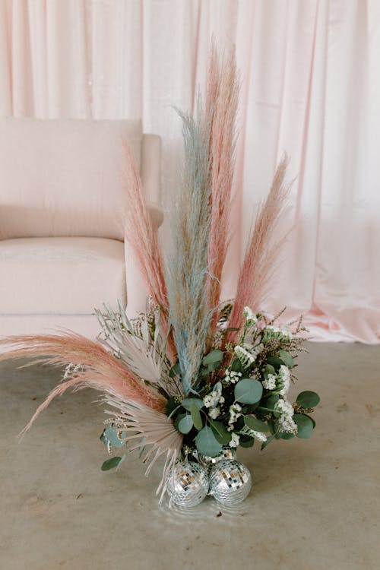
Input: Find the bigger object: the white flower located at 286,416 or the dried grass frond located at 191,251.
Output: The bigger one is the dried grass frond.
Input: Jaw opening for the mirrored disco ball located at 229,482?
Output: Something like 0.10 m.
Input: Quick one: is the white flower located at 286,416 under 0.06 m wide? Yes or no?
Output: yes
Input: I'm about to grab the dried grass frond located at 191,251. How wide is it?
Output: 0.07 m, roughly.
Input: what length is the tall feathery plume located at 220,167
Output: Around 0.63 m long.
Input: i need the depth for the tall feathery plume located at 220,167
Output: 1.72 m or so.
